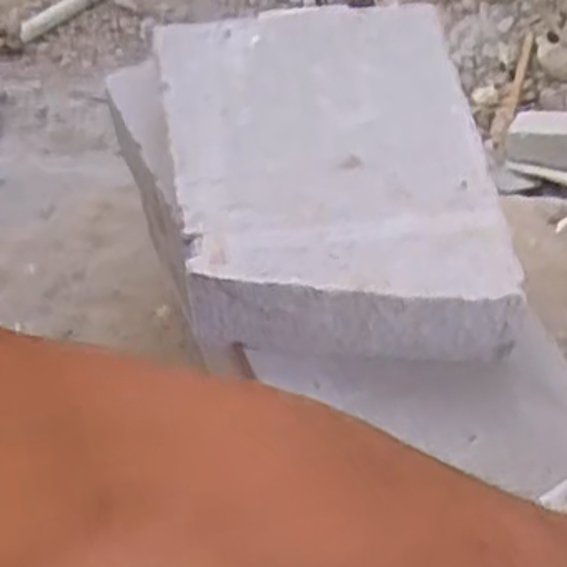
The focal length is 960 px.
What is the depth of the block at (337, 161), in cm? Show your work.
Endpoints: (174, 196), (500, 198)
Real size ≈ 21.5 cm
Size in pixels = √((500 - 174)² + (198 - 196)²) = 326 px
Depth = focal length · real size / size in pixels = 960 · 21.5 / 326 = 63.3 cm
